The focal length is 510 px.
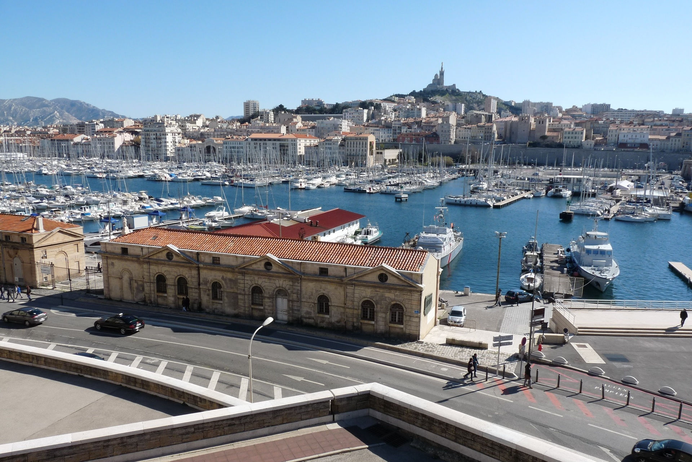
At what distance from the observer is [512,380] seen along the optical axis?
19.2 m

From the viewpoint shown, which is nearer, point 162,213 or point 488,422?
point 488,422

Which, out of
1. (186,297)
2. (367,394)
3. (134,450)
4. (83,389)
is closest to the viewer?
(134,450)

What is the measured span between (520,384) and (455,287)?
1089 inches

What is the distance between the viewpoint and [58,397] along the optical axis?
37.7ft

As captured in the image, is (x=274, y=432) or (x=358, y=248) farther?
(x=358, y=248)

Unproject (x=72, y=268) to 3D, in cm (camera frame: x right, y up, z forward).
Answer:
(-1862, -254, 3450)

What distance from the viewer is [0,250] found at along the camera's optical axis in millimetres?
32531

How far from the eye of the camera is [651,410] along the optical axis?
16.8 meters

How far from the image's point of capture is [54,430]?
402 inches

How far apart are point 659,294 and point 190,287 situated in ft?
135

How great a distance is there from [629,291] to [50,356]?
47.8 metres

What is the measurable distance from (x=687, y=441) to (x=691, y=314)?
16875 millimetres

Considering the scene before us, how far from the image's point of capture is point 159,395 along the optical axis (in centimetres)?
1134

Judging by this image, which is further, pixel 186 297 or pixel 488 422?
pixel 186 297

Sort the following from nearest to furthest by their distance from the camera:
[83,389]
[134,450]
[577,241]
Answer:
1. [134,450]
2. [83,389]
3. [577,241]

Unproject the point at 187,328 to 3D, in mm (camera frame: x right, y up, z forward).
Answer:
(-7465, -4622, 23891)

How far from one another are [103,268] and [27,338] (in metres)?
7.30

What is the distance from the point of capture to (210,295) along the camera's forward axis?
26.7 meters

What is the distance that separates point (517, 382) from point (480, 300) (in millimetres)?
15349

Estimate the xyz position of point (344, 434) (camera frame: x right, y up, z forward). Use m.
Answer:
(-0.02, -3.72, 9.29)

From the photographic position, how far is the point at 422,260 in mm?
24125

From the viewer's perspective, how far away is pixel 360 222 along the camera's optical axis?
261 ft
